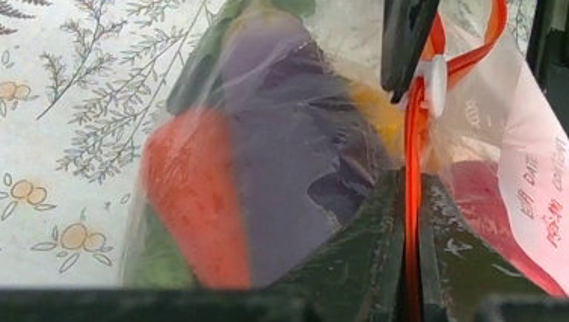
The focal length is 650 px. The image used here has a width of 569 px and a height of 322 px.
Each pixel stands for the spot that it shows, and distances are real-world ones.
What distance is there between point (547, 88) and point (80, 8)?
0.954ft

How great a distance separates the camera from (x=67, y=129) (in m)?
0.368

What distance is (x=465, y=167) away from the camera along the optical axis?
0.168 m

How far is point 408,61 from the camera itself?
5.40 inches

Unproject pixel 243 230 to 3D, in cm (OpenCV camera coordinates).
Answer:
(-0.9, 1.7, 16.9)

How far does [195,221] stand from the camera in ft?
0.601

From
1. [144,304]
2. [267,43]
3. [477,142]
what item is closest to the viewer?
[144,304]

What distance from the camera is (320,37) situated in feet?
0.635

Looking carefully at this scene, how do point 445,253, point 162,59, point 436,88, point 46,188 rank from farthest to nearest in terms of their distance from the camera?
point 162,59
point 46,188
point 436,88
point 445,253

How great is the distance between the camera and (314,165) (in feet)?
0.543

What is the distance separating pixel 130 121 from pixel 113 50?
0.163ft

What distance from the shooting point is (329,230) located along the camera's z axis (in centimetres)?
15.3

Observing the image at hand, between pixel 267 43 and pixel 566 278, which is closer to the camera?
pixel 566 278

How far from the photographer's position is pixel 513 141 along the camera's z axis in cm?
17.9

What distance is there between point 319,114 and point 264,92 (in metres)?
0.021

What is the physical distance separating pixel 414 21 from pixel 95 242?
0.808 feet

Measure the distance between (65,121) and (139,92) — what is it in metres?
0.040

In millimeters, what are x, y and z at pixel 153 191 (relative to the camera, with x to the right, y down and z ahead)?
(-37, 8, 204)

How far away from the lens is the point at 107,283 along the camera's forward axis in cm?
32.9

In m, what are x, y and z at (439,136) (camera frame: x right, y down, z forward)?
(0.042, -0.006, 0.173)

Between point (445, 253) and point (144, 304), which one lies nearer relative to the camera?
point (144, 304)

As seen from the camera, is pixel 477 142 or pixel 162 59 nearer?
pixel 477 142

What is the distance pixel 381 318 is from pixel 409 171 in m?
0.063
